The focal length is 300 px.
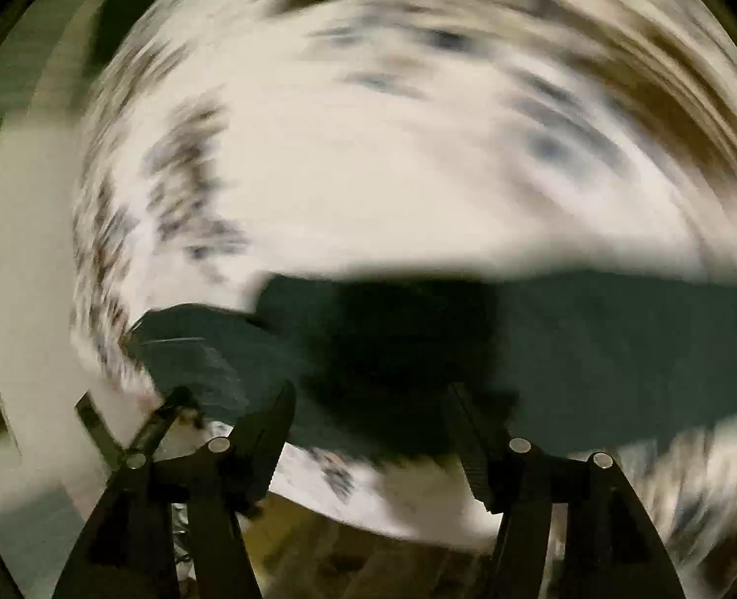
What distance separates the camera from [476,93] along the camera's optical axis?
0.078 metres

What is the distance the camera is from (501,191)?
84 millimetres

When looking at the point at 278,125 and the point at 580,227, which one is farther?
the point at 278,125

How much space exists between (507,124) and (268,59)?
113 mm

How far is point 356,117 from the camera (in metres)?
0.096

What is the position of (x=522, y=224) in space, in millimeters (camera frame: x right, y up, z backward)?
(48, 24, -84)

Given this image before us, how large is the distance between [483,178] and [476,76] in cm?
3.8

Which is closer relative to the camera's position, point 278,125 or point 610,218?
point 610,218

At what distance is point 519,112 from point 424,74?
3.5 centimetres

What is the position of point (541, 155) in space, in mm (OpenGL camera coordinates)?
(54, 46, -75)

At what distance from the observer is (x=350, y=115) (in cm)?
9.6

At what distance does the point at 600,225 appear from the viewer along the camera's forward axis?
0.238 feet

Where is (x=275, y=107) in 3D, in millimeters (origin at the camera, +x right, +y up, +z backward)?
(-40, 84, -107)

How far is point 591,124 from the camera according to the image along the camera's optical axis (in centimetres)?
6.5

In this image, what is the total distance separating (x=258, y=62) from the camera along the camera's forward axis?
10.7 centimetres

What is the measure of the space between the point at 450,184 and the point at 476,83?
39mm

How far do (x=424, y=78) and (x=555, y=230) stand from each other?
6.8 centimetres

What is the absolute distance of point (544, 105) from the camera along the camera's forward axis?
70 millimetres

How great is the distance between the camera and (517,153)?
0.257 ft
